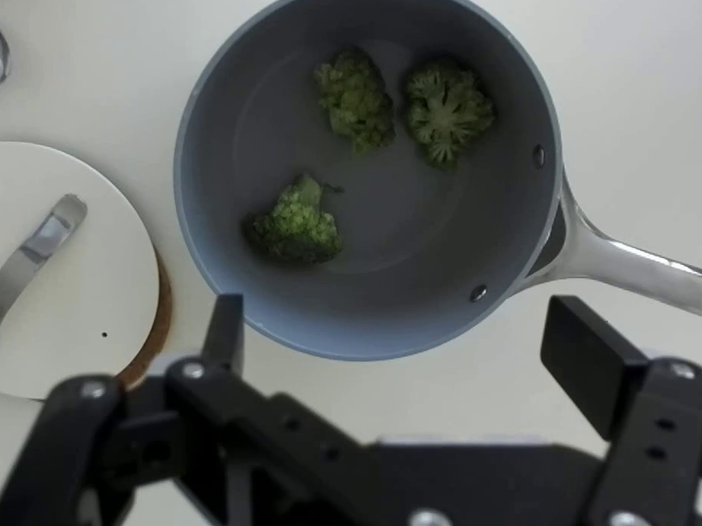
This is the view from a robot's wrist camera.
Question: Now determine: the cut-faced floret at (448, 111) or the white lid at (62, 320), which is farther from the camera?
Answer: white lid

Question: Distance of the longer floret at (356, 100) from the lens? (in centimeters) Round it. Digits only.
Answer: 34

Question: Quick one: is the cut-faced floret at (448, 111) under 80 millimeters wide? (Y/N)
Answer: Y

